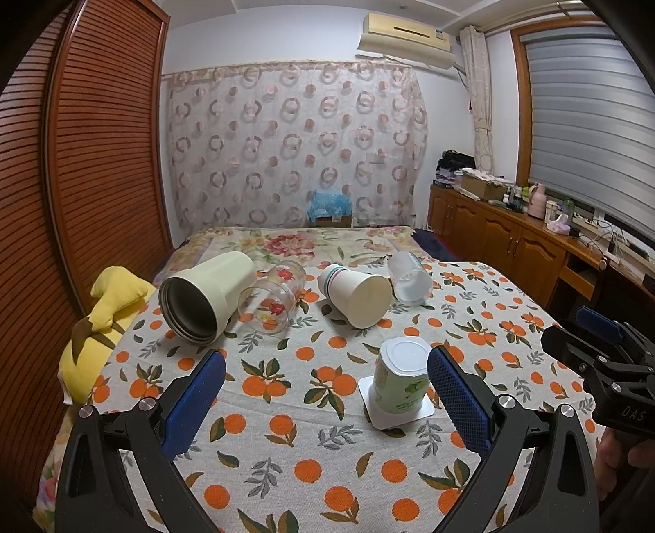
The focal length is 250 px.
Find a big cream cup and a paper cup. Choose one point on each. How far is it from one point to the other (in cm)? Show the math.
Big cream cup: pixel (204, 298), depth: about 24.0 cm
Paper cup: pixel (356, 293), depth: about 28.8 cm
Difference across the image: about 16.1 cm
Depth difference = 28.8 - 24.0 = 4.8 cm
Total distance = sqrt(difference across the image^2 + depth difference^2) = sqrt(16.1^2 + 4.8^2) = 16.8 cm
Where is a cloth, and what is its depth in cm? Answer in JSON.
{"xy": [294, 450], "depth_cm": 17.1}
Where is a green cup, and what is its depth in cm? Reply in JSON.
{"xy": [403, 376], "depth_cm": 17.3}
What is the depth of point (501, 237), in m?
1.361
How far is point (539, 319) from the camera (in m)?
0.313
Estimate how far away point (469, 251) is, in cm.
173.6
